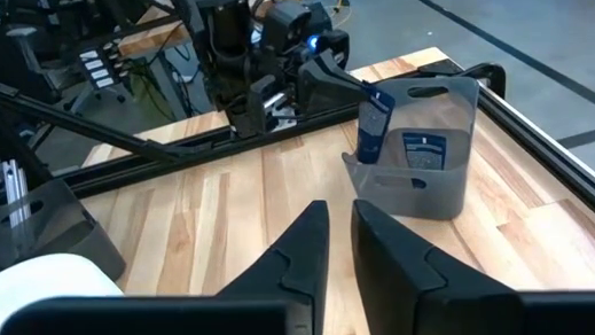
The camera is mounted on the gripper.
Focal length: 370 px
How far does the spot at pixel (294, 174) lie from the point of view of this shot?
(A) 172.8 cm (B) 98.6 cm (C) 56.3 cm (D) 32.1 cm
C
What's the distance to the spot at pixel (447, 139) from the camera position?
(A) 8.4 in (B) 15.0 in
B
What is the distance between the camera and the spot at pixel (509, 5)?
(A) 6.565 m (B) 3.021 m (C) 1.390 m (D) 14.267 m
B
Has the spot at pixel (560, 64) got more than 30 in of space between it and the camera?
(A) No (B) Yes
B
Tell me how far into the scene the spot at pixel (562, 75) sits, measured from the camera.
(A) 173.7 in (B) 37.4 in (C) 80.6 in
C
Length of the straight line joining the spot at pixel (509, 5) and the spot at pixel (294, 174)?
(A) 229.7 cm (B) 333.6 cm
B
